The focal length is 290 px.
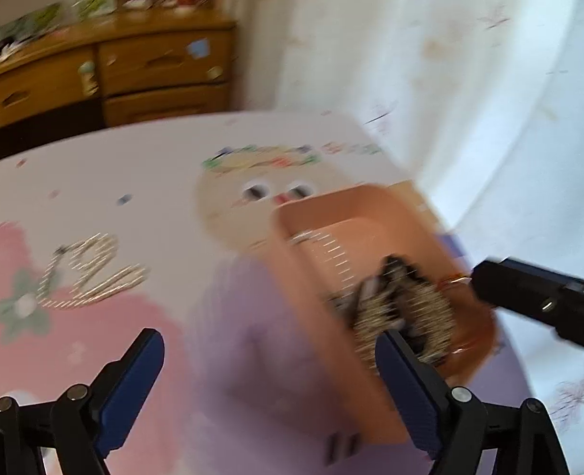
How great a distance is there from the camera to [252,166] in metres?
0.307

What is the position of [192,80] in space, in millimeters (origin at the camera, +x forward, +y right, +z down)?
(648, -248, -411)

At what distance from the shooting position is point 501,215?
0.235 metres

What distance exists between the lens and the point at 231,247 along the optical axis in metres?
0.235

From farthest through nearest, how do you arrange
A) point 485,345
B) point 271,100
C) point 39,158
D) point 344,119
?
point 271,100, point 344,119, point 39,158, point 485,345

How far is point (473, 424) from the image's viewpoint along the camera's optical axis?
0.055m

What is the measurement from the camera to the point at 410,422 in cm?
7.6

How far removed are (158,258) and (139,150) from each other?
156 mm

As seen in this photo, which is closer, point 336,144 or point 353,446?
point 353,446

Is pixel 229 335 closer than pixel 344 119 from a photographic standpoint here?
Yes

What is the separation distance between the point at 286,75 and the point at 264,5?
20.6cm

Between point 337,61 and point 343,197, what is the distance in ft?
0.955

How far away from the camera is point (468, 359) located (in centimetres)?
18.2

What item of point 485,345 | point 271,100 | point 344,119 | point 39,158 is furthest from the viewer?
point 271,100

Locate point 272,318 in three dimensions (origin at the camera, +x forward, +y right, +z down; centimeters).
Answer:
(20.5, -1.4, 5.8)

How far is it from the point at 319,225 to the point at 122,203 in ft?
0.605

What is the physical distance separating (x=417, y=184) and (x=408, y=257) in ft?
0.485

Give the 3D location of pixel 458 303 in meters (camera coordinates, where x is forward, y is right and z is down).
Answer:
(0.213, 0.141, 0.053)

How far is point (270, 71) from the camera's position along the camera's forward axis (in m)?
0.479

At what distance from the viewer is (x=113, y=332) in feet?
0.554

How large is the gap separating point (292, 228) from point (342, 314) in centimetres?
8.0

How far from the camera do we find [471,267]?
28.6 centimetres
